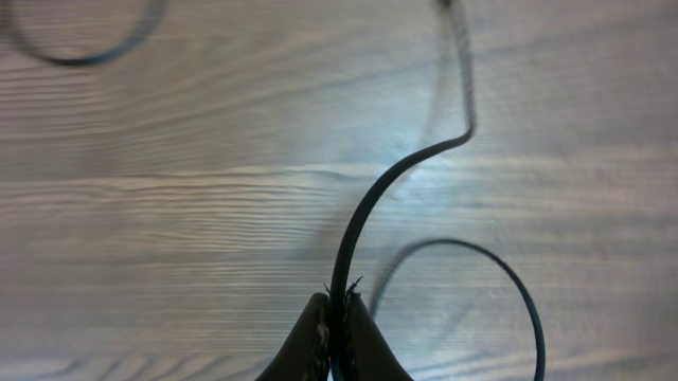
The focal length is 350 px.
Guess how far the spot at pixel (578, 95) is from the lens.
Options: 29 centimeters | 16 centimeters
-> 29 centimeters
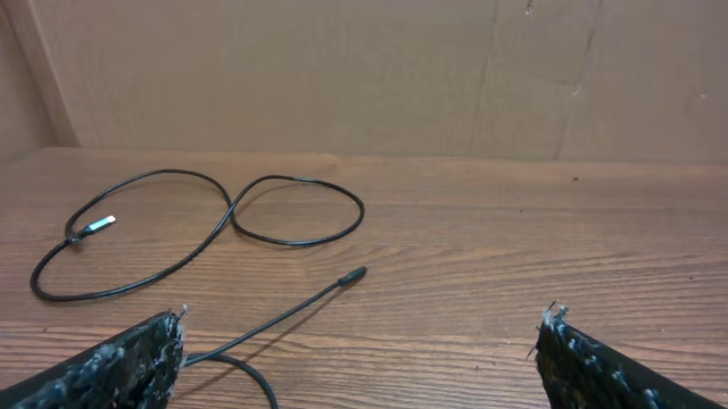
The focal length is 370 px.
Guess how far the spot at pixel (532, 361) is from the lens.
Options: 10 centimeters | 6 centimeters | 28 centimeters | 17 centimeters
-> 28 centimeters
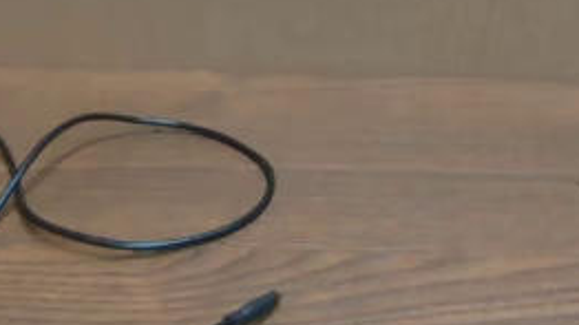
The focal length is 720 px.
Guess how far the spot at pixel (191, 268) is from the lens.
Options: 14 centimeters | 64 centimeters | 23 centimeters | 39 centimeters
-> 39 centimeters
